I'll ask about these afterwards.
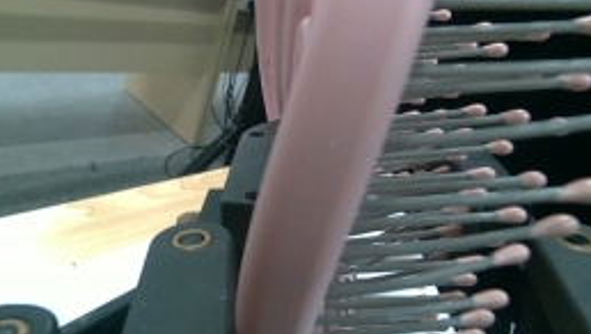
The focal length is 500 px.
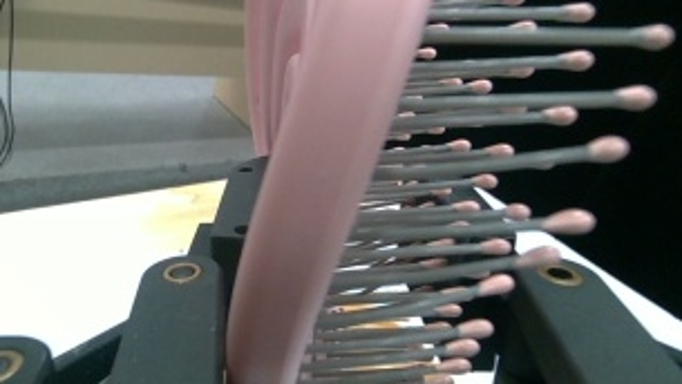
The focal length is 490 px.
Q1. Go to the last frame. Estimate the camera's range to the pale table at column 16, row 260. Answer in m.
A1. 0.31 meters.

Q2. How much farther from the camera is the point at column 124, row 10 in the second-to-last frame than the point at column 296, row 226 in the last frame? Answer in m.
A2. 1.52 meters.

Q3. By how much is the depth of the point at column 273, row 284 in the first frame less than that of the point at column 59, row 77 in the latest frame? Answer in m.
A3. 1.87 meters.

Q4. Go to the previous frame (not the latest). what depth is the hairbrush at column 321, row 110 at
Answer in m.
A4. 0.05 meters.

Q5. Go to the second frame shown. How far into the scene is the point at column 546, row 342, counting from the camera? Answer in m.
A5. 0.07 meters.

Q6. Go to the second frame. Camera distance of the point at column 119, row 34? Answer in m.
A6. 1.34 meters.

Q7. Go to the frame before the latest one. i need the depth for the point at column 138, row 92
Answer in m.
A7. 2.22 meters.

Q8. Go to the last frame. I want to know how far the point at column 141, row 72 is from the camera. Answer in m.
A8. 1.45 meters.

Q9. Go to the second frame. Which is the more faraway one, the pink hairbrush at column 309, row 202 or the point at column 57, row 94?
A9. The point at column 57, row 94.

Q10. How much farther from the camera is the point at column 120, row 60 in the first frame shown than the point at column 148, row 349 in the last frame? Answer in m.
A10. 1.60 meters.

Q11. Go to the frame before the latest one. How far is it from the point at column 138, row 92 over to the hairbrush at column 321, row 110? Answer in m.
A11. 2.31 meters.

